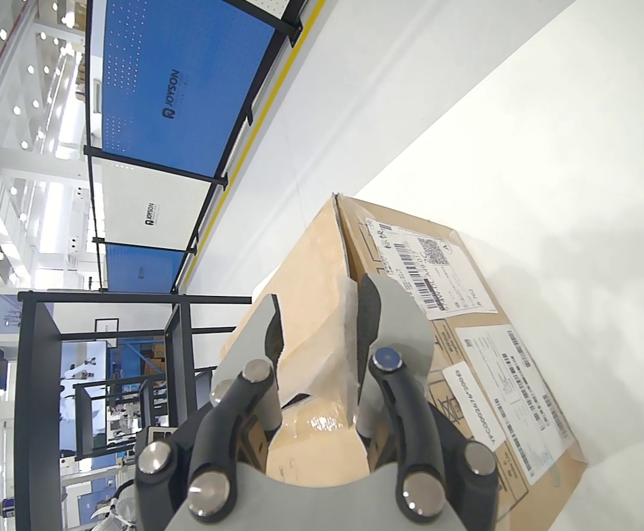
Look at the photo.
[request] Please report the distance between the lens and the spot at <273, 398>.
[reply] 0.080m.
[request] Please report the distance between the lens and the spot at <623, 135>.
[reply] 0.191m.
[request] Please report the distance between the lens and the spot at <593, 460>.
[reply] 0.192m.
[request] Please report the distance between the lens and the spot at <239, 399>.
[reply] 0.074m.
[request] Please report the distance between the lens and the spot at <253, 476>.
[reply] 0.059m.
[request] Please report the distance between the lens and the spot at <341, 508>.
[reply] 0.053m.
